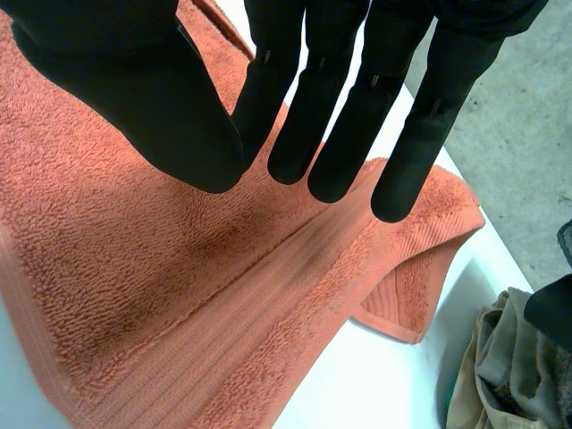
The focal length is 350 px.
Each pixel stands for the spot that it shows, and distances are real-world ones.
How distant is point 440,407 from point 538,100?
19.12 inches

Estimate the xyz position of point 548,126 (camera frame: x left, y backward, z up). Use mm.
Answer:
(-400, -525, 128)

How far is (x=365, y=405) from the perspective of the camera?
0.742 feet

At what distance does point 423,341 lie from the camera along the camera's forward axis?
0.298 metres

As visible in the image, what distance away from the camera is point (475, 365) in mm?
260

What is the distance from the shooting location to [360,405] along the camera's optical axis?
0.223 m

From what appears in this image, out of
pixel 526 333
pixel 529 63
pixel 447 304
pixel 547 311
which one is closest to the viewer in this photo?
pixel 547 311

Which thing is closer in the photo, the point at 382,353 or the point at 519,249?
the point at 382,353

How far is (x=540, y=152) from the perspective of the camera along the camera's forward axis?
53.8cm

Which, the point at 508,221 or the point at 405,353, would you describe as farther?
the point at 508,221

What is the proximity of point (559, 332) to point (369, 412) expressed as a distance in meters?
0.122

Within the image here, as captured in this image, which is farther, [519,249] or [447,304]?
[519,249]

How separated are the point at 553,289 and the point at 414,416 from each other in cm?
12.8

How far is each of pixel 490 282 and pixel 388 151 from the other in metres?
0.222

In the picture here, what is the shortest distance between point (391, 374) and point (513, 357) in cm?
8.4

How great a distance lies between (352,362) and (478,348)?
117mm

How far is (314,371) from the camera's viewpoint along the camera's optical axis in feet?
0.696

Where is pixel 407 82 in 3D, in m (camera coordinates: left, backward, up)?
(-0.227, -0.636, 0.234)

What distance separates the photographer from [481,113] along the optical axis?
0.577 metres

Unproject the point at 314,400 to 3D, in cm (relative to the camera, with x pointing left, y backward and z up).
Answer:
(-1.8, -20.3, -11.0)

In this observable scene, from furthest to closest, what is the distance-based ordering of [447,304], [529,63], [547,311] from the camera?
[529,63]
[447,304]
[547,311]

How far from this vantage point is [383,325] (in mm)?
261

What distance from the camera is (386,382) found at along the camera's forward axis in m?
0.248
